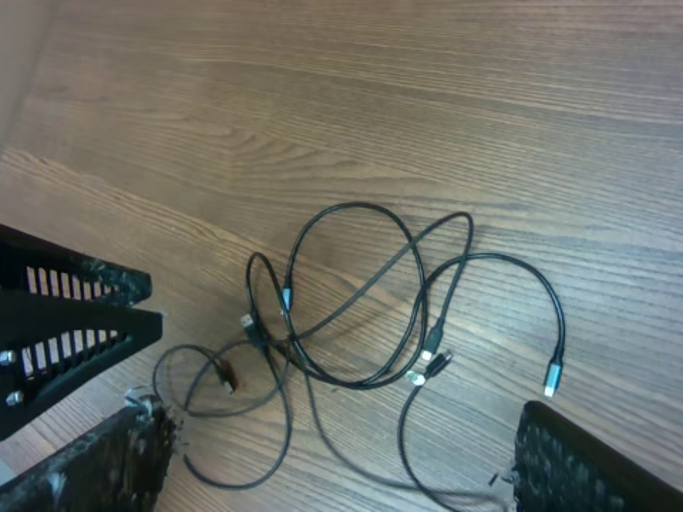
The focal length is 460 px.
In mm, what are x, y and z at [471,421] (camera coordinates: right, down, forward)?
(118, 150, 414)

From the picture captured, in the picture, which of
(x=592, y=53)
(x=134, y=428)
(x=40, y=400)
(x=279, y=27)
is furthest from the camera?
(x=279, y=27)

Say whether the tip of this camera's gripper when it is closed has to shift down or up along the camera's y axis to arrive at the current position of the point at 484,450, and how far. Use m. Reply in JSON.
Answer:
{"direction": "down", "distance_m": 0.138}

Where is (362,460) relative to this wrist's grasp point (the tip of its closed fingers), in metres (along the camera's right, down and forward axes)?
(0.019, 0.165, 0.356)

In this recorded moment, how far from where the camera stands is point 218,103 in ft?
1.993

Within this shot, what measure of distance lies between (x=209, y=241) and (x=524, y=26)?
422mm

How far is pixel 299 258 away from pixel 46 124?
1.794 feet

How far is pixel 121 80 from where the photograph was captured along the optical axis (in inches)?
27.50

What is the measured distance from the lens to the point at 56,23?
79.8 cm

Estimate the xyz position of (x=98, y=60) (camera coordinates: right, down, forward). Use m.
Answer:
(-0.383, -0.309, 0.730)

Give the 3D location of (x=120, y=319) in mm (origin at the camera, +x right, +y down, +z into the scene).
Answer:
(-100, 29, 211)

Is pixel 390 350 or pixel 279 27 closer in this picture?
pixel 390 350

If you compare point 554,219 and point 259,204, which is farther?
point 259,204

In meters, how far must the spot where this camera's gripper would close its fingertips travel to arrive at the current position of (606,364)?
0.361

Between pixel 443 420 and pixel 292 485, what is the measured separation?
17.6 centimetres

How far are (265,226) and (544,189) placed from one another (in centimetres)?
30.3

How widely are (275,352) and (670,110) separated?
441 millimetres

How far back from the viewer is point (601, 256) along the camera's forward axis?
1.283ft

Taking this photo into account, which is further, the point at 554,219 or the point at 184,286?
the point at 184,286

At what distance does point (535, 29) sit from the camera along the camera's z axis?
0.446 m

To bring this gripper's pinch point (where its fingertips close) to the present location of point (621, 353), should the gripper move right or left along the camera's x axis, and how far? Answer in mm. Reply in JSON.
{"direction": "right", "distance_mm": 229}

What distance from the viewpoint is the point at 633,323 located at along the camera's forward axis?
0.373m

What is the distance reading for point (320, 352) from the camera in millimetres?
488

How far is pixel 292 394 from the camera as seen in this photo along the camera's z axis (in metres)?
0.494

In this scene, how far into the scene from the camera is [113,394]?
60.4 cm

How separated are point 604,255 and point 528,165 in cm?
10.5

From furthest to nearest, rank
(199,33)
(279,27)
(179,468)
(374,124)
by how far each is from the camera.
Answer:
(199,33)
(279,27)
(179,468)
(374,124)
